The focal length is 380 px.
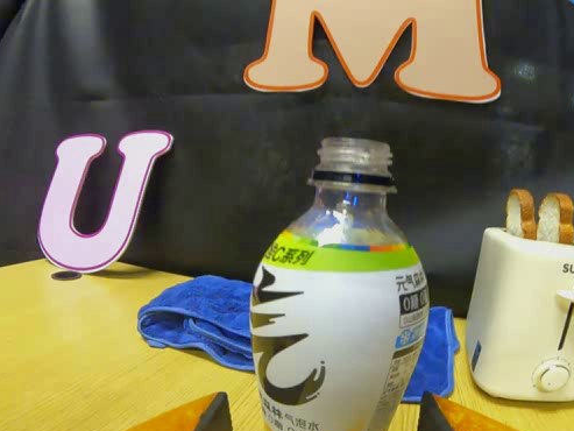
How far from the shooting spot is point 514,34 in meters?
0.434

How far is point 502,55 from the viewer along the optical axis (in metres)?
0.447

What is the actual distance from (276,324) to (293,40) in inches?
20.32

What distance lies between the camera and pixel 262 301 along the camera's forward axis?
4.66 inches

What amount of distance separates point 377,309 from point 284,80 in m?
0.491

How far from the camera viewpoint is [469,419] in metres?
0.104

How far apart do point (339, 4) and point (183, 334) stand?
1.812 ft

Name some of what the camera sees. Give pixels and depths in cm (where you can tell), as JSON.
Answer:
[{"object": "uncapped water bottle", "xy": [339, 338]}, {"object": "folded blue towel", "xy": [205, 320], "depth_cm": 39.7}, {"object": "white toaster", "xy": [546, 315], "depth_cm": 25.6}]

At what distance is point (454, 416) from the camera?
0.108 m

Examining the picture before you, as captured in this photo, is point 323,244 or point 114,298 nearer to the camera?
point 323,244

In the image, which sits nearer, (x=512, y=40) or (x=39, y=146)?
(x=512, y=40)

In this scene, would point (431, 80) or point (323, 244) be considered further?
point (431, 80)

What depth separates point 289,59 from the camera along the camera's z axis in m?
0.512

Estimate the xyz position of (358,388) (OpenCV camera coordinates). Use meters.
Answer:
(0.022, 0.063, 0.106)

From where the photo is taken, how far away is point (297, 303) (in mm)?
110

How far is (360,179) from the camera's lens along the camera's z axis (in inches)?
4.73

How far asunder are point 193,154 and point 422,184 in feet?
1.264

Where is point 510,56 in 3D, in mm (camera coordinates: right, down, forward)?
(326, -284, 444)
